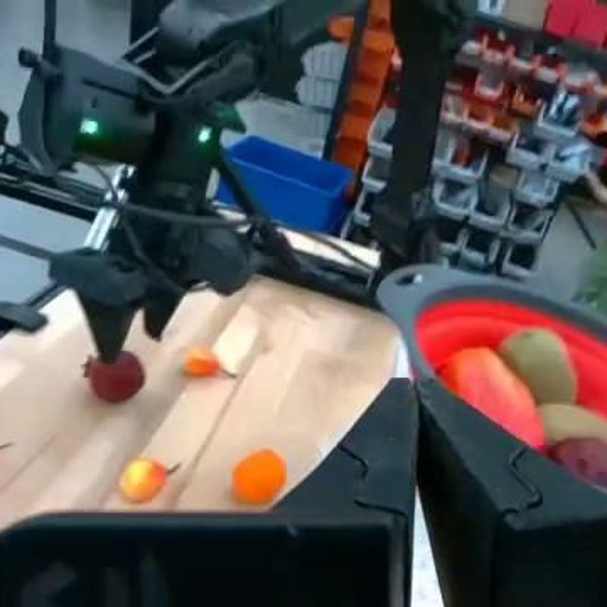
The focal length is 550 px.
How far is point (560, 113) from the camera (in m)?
2.21
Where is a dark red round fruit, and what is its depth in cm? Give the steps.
Pixel: (115, 380)
Edge pixels: (90, 383), (144, 372)
Span in the image = sqrt((144 - 90)^2 + (383 - 372)^2) = 55 px
True span ≈ 4.6 cm
Distance from the camera = focal length * true span / span in the image = 550 * 4.6 / 55 = 46.0 cm
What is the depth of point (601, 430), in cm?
32.7
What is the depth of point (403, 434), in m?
0.08
